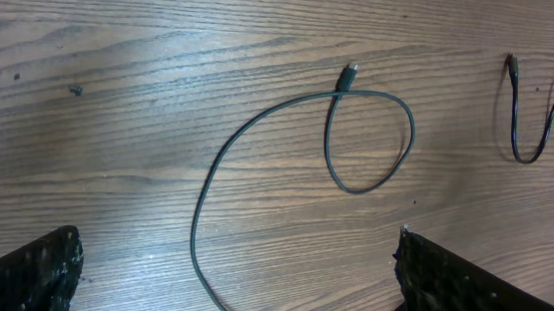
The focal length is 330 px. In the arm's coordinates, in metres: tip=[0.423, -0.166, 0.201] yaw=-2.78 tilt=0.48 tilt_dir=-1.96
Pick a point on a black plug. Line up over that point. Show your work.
Black plug: at (348, 73)
Where the gripper would land: (165, 143)
Gap right in the picture ≈ 0.185 m
Gap up in the picture ≈ 0.068 m
Picture right, in the arm's axes = (cos(yaw), sin(yaw)) = (cos(-2.78), sin(-2.78)) = (-0.935, -0.354)
Picture up, in the arm's axes = (-sin(yaw), cos(yaw)) = (0.354, -0.935)
Move = gap right · picture right + gap up · picture up = 0.185 · (-0.935, -0.354) + 0.068 · (0.354, -0.935) = (-0.149, -0.129) m
Target = tip + move = (0.423, -0.166) + (-0.149, -0.129) = (0.274, -0.295) m
Distance to move = √((-0.149)² + (-0.129)²) = 0.197 m
Lined up already (within 0.02 m)? 0.197 ≥ 0.02, so no
